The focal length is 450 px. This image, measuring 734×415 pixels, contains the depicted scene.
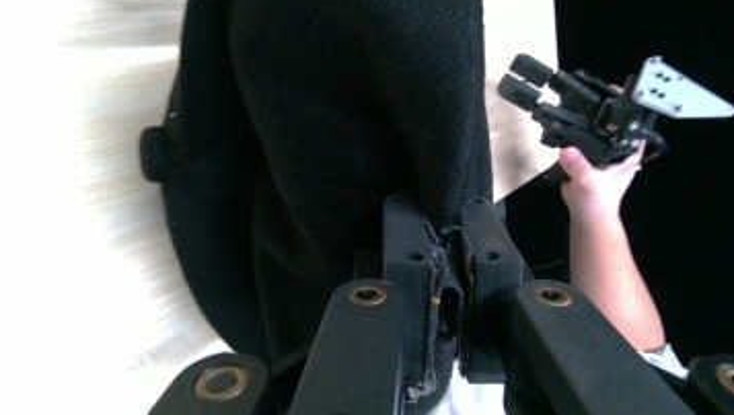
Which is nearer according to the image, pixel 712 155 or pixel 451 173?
pixel 451 173

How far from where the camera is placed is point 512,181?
1.753 ft

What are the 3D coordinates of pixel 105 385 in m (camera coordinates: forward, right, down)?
(0.233, -0.131, 0.090)

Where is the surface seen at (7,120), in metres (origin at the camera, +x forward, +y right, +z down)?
(0.200, -0.153, -0.037)

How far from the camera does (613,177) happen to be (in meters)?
0.416

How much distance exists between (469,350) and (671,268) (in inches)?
39.93

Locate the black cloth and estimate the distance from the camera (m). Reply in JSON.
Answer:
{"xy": [340, 91], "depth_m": 0.124}

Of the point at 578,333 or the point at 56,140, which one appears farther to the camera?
the point at 56,140

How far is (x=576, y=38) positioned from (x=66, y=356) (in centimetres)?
101.4

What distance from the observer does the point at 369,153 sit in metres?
0.118

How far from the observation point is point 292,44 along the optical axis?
0.392 feet

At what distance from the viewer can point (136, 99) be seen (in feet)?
0.768

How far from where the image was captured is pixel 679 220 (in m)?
0.870

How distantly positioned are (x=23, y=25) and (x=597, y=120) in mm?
421

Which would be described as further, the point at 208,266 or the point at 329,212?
the point at 208,266

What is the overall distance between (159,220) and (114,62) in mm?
82

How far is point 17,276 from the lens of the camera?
206mm

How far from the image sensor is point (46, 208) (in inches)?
8.32
